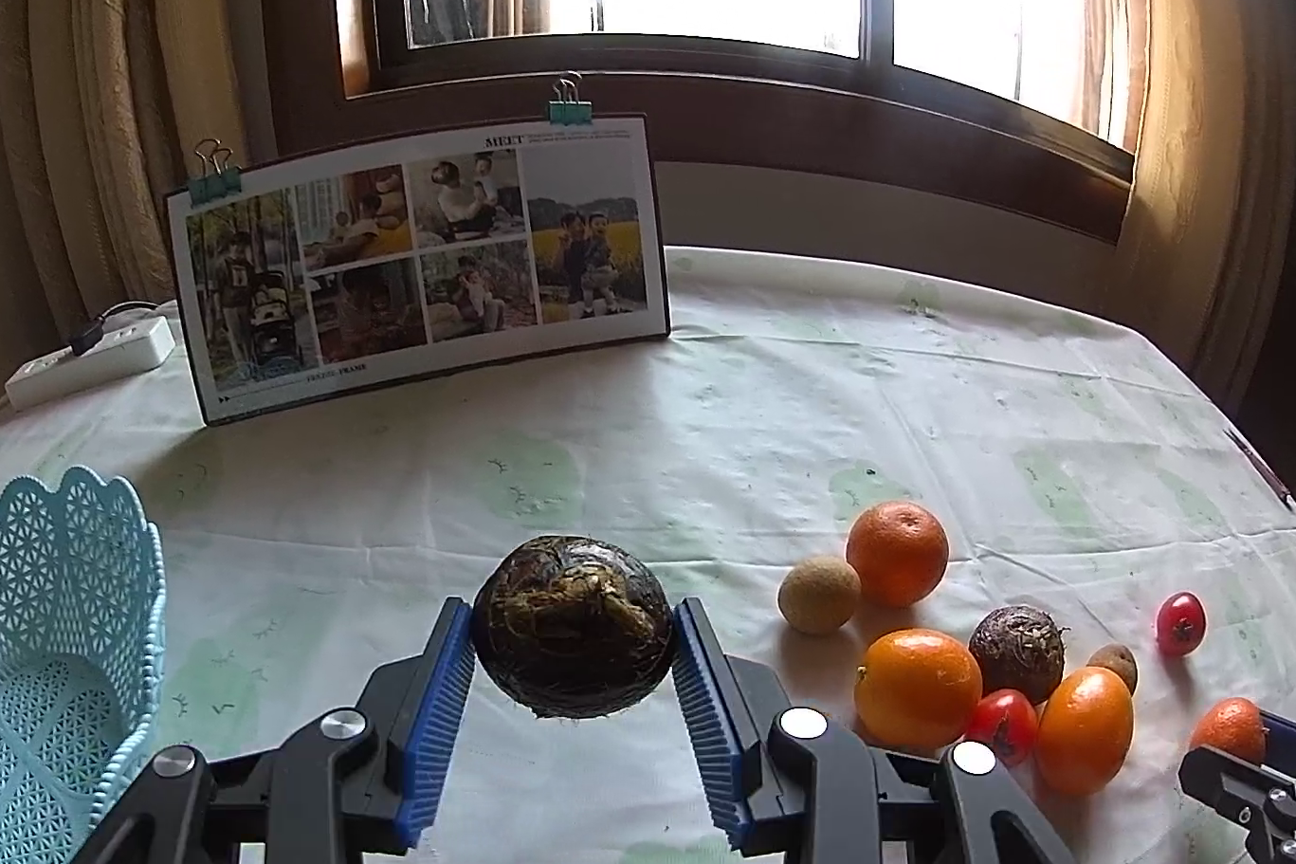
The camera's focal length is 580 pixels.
If a visual-servo error is the big orange @ 919,679's pixel position minus the dark brown fruit @ 572,619's, does the x part of that error point left or right?
right
If the big orange @ 919,679 slid sideways at a constant speed, which way, right or left, would get it out of the photo sooner?
right
